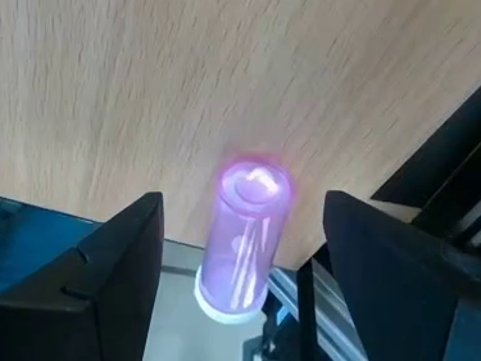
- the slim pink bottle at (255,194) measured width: 24 mm
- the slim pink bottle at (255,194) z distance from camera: 127 mm
